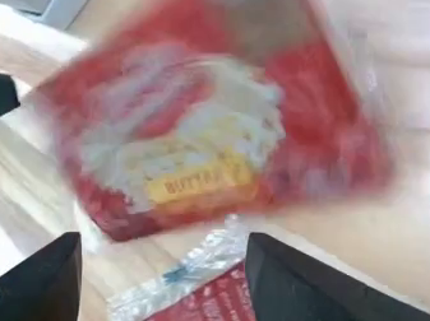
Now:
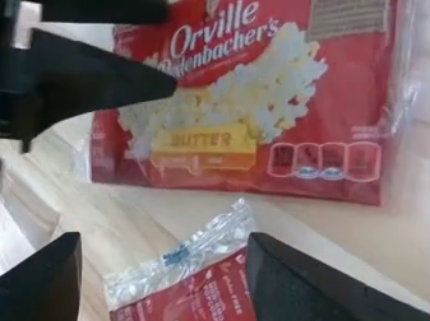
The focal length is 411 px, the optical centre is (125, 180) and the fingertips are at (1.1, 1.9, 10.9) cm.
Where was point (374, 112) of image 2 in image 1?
[350, 124]
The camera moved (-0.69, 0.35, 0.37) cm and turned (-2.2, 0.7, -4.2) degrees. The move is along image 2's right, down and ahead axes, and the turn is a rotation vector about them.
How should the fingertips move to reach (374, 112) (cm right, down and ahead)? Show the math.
In image 1: (350, 124)
Lens distortion: small
With the camera's turn undone = (350, 124) rotated by (2.2, -0.7, 4.2) degrees = (349, 125)
Disparity in x = 349 - 374 = -25 px
Pixels from centre = 349 - 125 = 224 px
Depth = (focal length * move right - pixels from centre * move ahead) / disparity = (411 * (-0.69) - 224 * 0.37) / (-25) = (-283.59 - 82.88) / (-25) = -366.47 / (-25) = 14.7 cm
Right of the camera = (x - centre x) * depth / focal length = (374 - 125) * 14.7 / 411 = 8.9 cm
Down from the camera = (y - centre y) * depth / focal length = (112 - 180) * 14.7 / 411 = -2.4 cm
From the fingertips = (right, down, depth) - fingertips = (8.9, -2.4, 14.7) - (1.1, 1.9, 10.9) = (7.8, -4.3, 3.8) cm
If I closed now, would that point be between the fingertips? no
